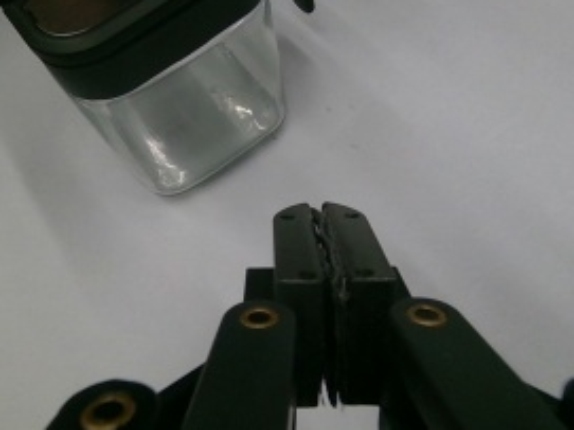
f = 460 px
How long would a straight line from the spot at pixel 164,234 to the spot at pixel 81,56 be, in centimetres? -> 8.5 centimetres.
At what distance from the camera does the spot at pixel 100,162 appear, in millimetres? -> 206 millimetres.
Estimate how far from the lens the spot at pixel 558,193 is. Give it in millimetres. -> 177 millimetres.
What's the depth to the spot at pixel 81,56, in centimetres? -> 11.8 centimetres.
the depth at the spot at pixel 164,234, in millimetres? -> 187 millimetres.
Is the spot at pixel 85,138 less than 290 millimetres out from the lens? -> Yes.
